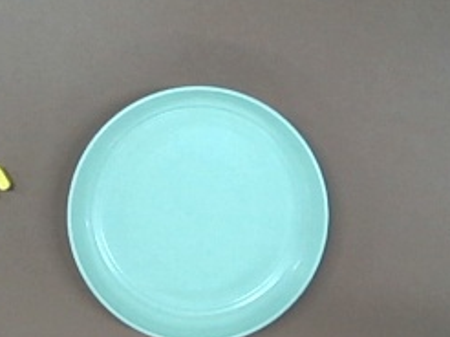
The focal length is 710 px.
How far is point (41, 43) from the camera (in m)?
0.55
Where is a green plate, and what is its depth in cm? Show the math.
Position in the image: (200, 215)
Edges: (106, 308), (290, 124)
Size in the image = √((290 - 106)² + (308 - 124)²) = 260 px
True size ≈ 20.1 cm
Distance = focal length × true size / size in the image = 710 × 20.1 / 260 = 54.9 cm
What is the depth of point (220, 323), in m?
0.57
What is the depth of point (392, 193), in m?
0.57
